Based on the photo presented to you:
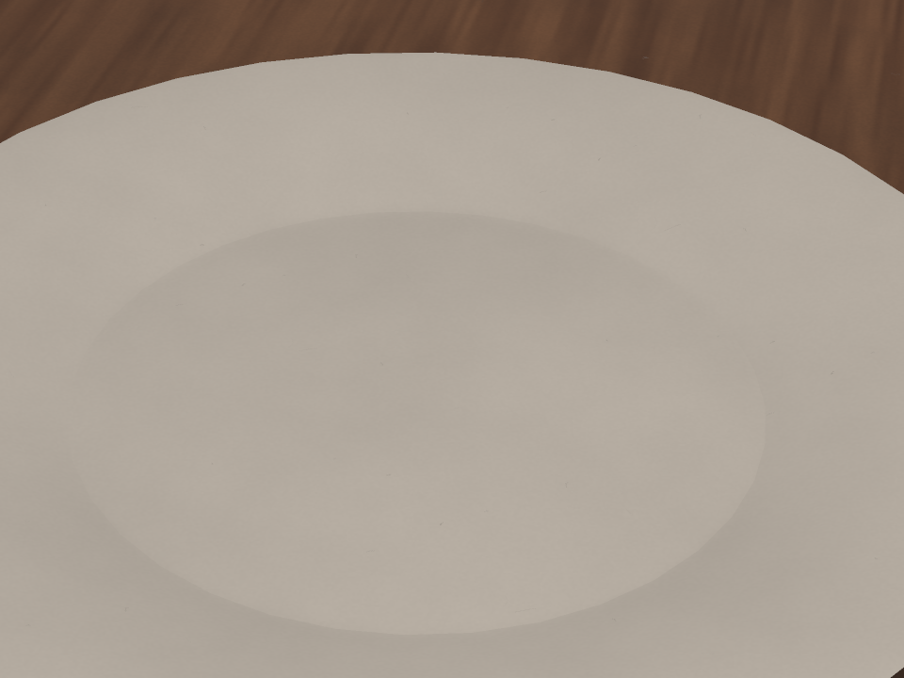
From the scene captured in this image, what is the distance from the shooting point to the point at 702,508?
402 millimetres

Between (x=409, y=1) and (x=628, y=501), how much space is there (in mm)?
209

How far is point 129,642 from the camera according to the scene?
1.182ft

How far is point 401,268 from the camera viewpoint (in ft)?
1.520

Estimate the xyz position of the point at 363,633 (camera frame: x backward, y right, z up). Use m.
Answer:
(-0.373, -0.015, -0.049)

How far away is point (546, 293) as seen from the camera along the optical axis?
45.7 cm

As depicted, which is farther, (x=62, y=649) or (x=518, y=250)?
(x=518, y=250)

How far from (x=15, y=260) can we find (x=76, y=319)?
2.0cm

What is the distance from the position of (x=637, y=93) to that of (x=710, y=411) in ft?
0.339

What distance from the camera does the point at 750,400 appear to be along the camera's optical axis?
0.428 meters

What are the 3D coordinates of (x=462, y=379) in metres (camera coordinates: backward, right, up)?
(-0.432, 0.002, -0.008)

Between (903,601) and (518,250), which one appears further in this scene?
(518,250)

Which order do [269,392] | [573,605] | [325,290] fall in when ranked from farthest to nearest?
[325,290] → [269,392] → [573,605]

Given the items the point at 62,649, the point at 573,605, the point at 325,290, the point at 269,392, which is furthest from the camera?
the point at 325,290

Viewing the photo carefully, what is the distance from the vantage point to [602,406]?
426mm

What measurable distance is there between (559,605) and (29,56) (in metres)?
0.234

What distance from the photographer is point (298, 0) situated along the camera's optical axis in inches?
22.47

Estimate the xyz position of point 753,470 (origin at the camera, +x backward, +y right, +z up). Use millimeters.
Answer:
(-411, 56, -24)

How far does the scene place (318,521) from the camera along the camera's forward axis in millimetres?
397

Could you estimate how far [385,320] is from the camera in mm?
448

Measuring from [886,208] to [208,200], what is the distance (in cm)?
14.3

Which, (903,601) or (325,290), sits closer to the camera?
(903,601)

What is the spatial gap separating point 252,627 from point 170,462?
50 mm
